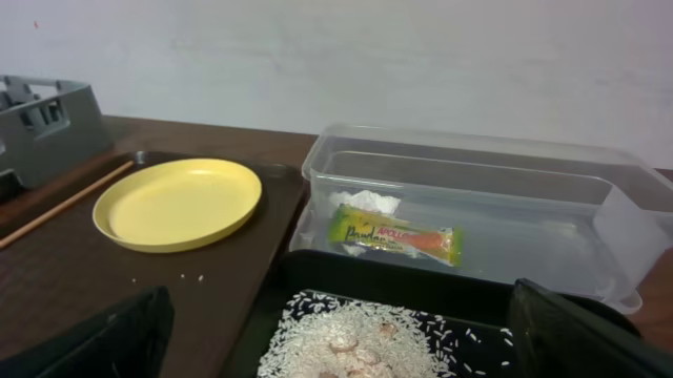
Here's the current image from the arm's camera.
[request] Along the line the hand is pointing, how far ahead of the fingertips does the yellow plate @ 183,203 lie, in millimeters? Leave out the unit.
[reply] 301
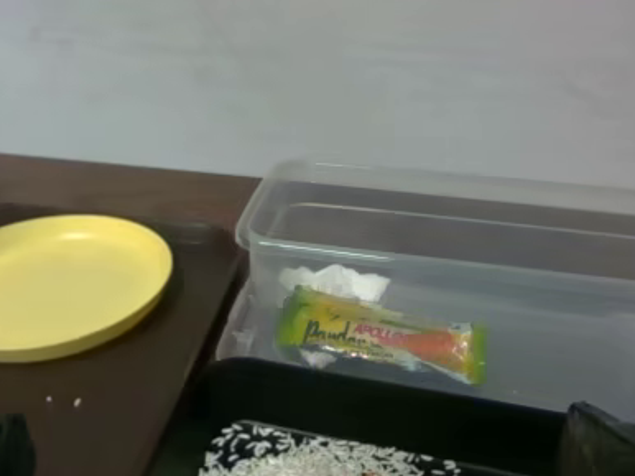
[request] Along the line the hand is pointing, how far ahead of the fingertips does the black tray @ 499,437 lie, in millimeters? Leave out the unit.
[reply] 142
